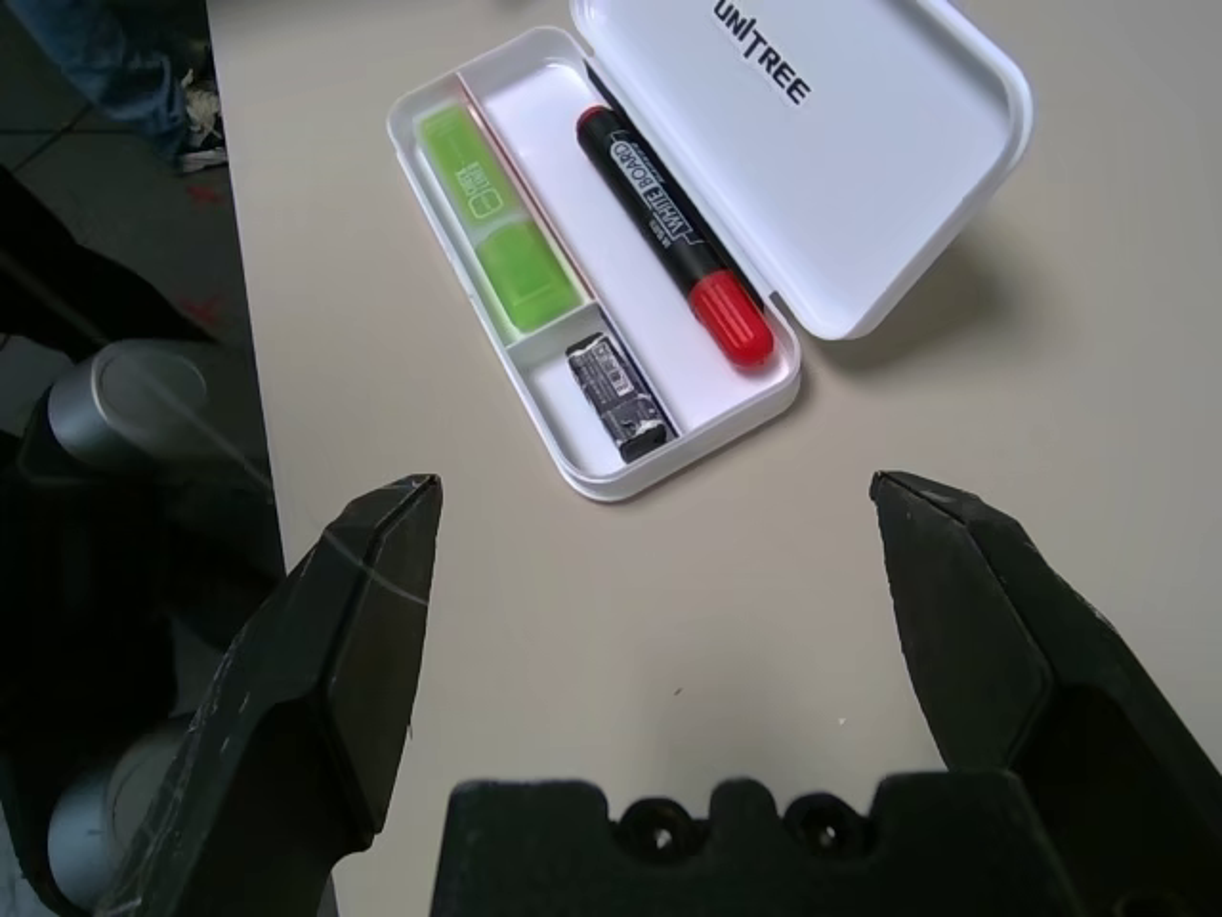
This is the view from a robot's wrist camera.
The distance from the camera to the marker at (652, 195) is 26.1 centimetres.
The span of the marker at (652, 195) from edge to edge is 1.8 centimetres.
